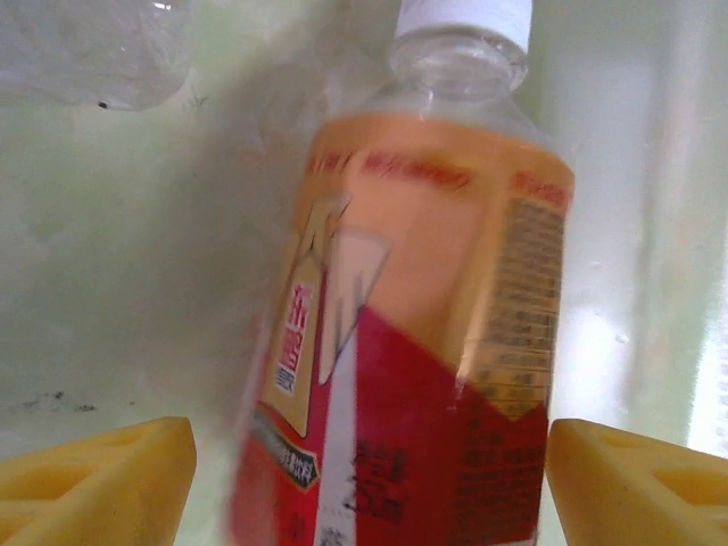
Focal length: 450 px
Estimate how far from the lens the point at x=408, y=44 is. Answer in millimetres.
Somewhere near 92 mm.

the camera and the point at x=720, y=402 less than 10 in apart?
yes

